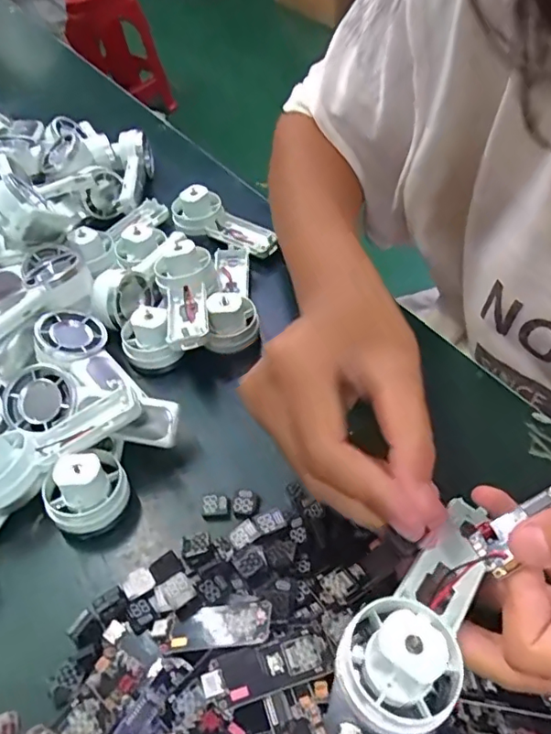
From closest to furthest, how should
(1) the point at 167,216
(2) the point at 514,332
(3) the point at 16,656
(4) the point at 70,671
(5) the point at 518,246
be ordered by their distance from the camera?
(4) the point at 70,671 < (3) the point at 16,656 < (5) the point at 518,246 < (2) the point at 514,332 < (1) the point at 167,216

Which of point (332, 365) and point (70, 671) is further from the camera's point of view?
point (70, 671)

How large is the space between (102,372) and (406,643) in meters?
0.21

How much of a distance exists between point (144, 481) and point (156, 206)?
0.788 ft

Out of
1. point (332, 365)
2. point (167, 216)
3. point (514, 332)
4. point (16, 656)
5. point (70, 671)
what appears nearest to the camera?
point (332, 365)

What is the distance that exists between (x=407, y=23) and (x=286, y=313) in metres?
0.20

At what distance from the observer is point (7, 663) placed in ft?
0.86

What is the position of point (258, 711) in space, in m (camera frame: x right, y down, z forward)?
(-0.006, 0.132, 0.211)

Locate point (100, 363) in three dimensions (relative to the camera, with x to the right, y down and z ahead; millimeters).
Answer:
(-101, -2, 316)

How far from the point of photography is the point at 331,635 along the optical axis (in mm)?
224

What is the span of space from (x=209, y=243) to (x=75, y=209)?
99 mm

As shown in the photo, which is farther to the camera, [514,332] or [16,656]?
[514,332]

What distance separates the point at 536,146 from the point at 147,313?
0.22 m

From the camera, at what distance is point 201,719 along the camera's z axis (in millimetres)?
202

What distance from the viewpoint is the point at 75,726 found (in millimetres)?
207

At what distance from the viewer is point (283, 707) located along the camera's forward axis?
0.20 meters

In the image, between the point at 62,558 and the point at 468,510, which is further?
the point at 62,558

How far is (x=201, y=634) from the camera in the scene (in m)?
0.23

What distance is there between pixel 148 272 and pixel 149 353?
0.07 m

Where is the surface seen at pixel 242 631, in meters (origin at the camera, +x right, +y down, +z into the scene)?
(-0.014, 0.109, 0.225)

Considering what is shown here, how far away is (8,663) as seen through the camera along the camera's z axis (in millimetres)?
262

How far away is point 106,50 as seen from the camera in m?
2.19

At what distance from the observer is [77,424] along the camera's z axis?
0.29 metres
